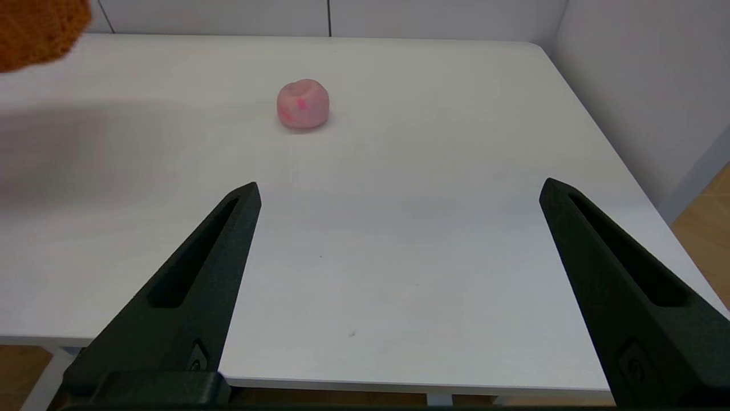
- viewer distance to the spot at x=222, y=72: 575 mm
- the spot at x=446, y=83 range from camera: 551 mm
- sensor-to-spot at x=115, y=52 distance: 631 mm
